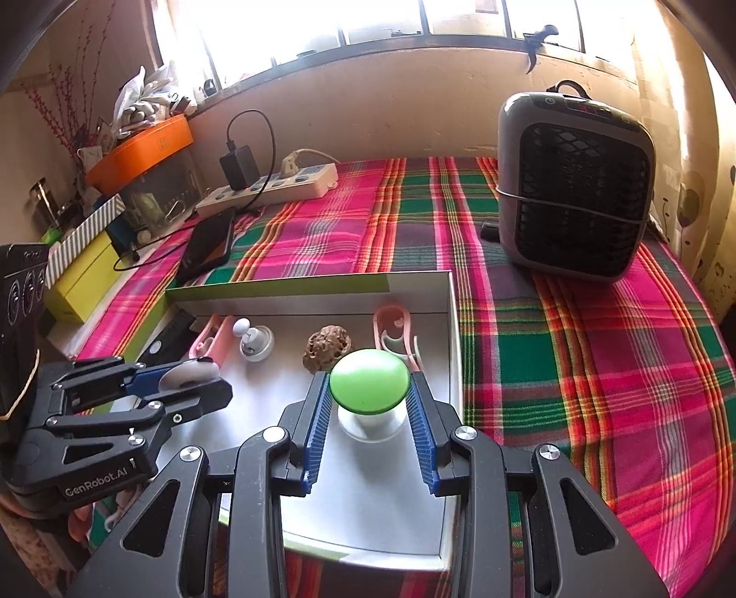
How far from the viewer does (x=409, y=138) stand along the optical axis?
1.386ft

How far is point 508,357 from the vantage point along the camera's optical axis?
0.494ft

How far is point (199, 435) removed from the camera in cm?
14.6

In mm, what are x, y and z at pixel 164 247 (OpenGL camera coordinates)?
(-346, 105, -387)

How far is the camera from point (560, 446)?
10.5 centimetres

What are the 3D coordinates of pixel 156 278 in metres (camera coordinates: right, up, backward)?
(-0.290, 0.042, -0.312)

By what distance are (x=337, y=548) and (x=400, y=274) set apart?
14.9cm

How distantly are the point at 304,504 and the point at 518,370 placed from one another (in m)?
0.135

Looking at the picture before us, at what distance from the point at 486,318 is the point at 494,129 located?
39.0cm

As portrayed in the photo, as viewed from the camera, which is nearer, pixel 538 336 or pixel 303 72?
pixel 538 336

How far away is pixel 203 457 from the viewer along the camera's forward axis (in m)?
0.063

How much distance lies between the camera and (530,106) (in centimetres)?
11.4

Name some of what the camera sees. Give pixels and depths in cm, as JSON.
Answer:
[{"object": "charger", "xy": [240, 168], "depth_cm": 37.0}, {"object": "walnut", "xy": [327, 352], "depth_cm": 14.5}, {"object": "grey heater", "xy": [575, 183], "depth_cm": 12.6}, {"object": "white knob", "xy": [252, 340], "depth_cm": 17.0}, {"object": "phone", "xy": [209, 244], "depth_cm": 31.3}]

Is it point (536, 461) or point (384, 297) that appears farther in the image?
point (384, 297)

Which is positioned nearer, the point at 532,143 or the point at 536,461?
the point at 536,461

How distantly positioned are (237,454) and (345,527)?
7.2 centimetres

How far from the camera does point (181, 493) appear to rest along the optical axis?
0.158ft

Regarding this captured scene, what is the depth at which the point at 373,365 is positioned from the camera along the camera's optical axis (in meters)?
0.119
